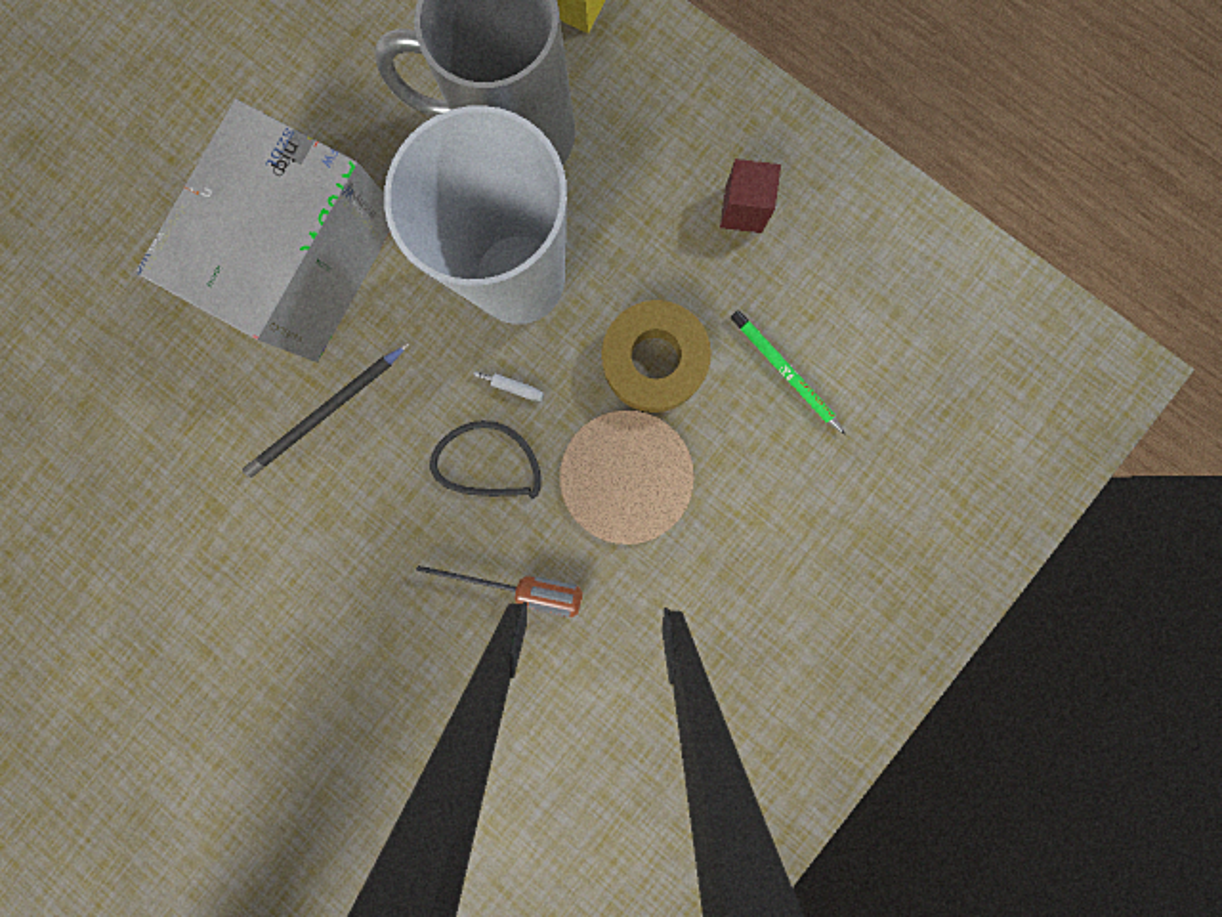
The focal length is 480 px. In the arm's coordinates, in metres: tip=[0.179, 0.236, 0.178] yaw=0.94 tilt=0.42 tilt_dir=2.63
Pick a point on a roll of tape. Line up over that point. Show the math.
Roll of tape: pixel (667, 329)
Going straight down, the gripper lands at: (614, 530)
Error right in the image ≈ 0.027 m
Error up in the image ≈ 0.129 m
Image right, in the arm's axes = (cos(yaw), sin(yaw)) = (cos(0.94), sin(0.94)) = (0.590, 0.808)
Image up, in the arm's axes = (-sin(yaw), cos(yaw)) = (-0.808, 0.590)
Move = error right · image right + error up · image up = 0.027 · (0.590, 0.808) + 0.129 · (-0.808, 0.590) = (-0.088, 0.098) m
New position = tip + move = (0.179, 0.236) + (-0.088, 0.098) = (0.091, 0.334) m
Distance to move = √((-0.088)² + 0.098²) = 0.132 m
Lined up before the move (within 0.02 m)? 0.132 ≥ 0.02, so no
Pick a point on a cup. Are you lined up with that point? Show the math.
Cup: pixel (484, 211)
Going straight down, the gripper lands at: (614, 530)
Error right in the image ≈ -0.090 m
Error up in the image ≈ 0.194 m
Image right, in the arm's axes = (cos(yaw), sin(yaw)) = (cos(0.94), sin(0.94)) = (0.590, 0.808)
Image up, in the arm's axes = (-sin(yaw), cos(yaw)) = (-0.808, 0.590)
Move = error right · image right + error up · image up = -0.090 · (0.590, 0.808) + 0.194 · (-0.808, 0.590) = (-0.210, 0.042) m
New position = tip + move = (0.179, 0.236) + (-0.210, 0.042) = (-0.031, 0.278) m
Distance to move = √((-0.210)² + 0.042²) = 0.214 m
Lined up (within 0.02 m)? 0.214 ≥ 0.02, so no
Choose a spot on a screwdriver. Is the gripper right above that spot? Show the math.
Screwdriver: pixel (531, 591)
Going straight down, the gripper lands at: (614, 530)
Error right in the image ≈ -0.049 m
Error up in the image ≈ -0.040 m
Image right, in the arm's axes = (cos(yaw), sin(yaw)) = (cos(0.94), sin(0.94)) = (0.590, 0.808)
Image up, in the arm's axes = (-sin(yaw), cos(yaw)) = (-0.808, 0.590)
Move = error right · image right + error up · image up = -0.049 · (0.590, 0.808) + (-0.040) · (-0.808, 0.590) = (0.003, -0.063) m
New position = tip + move = (0.179, 0.236) + (0.003, -0.063) = (0.182, 0.173) m
Distance to move = √(0.003² + (-0.063)²) = 0.063 m
Lined up (within 0.02 m)? 0.063 ≥ 0.02, so no
